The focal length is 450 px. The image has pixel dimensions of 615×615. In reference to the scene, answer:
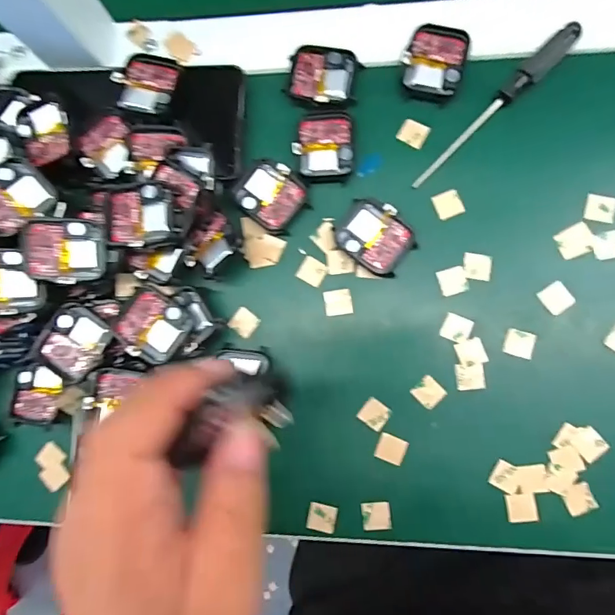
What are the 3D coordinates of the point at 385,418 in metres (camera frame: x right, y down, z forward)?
(0.047, 0.067, 0.269)

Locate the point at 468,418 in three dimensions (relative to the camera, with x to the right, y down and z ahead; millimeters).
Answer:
(95, 66, 264)

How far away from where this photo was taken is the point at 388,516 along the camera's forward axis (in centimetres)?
26.3

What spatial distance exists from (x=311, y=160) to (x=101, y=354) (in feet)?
0.575

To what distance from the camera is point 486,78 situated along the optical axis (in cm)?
27.6

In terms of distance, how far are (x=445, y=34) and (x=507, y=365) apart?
8.16 inches

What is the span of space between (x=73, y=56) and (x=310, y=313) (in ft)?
0.728

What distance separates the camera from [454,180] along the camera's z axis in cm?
27.8

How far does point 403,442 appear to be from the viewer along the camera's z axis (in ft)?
0.875

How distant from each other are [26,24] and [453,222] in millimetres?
279

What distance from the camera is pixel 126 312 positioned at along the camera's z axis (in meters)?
0.267

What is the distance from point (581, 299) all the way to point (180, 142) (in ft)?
0.843

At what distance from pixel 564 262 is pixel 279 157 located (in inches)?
7.27

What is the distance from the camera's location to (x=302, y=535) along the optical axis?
0.871 ft

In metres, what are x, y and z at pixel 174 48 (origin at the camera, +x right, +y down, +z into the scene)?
(-0.092, -0.179, 0.308)

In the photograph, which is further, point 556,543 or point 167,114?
point 167,114

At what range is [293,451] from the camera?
275 millimetres

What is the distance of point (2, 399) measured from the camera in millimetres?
291

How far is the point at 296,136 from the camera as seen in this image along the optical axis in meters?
0.285
